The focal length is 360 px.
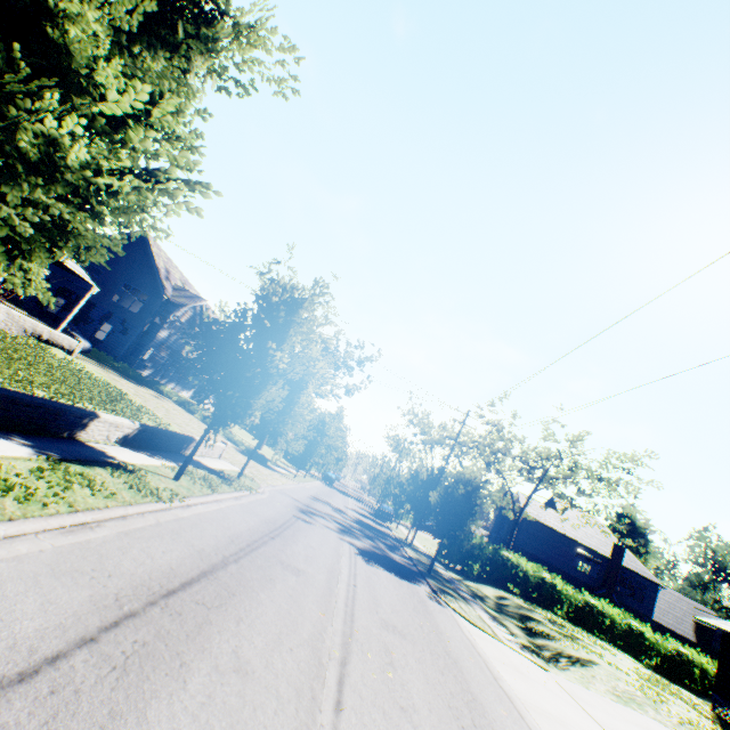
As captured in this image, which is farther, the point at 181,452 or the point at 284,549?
the point at 181,452

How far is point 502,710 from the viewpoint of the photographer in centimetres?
729

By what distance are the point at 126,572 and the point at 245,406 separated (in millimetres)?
5882

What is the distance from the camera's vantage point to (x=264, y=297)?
35.9 feet

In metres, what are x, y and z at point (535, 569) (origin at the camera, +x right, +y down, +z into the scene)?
(14.22, 17.07, 30.44)

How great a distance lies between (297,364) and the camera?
12.6m

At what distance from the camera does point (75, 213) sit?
11.5 feet

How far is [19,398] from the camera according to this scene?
7625mm

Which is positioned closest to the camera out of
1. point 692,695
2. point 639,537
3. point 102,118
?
point 102,118

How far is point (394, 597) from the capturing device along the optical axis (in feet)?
37.1

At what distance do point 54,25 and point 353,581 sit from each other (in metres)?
12.1

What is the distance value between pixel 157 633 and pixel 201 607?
105 centimetres

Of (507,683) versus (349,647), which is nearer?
(349,647)

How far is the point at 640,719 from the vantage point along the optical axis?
1178cm

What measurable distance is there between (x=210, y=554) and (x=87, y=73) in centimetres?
747

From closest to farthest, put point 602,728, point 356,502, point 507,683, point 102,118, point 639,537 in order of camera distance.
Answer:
point 102,118
point 507,683
point 602,728
point 356,502
point 639,537

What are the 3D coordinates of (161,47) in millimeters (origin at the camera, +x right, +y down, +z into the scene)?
(-2069, -3228, 3709)

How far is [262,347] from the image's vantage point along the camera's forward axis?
1123 centimetres

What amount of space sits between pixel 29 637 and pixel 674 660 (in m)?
42.4

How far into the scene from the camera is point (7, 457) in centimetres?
631

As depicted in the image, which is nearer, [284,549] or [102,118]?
[102,118]

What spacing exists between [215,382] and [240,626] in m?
7.51

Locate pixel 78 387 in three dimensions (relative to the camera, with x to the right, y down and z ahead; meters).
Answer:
(-12.57, 0.97, 15.99)
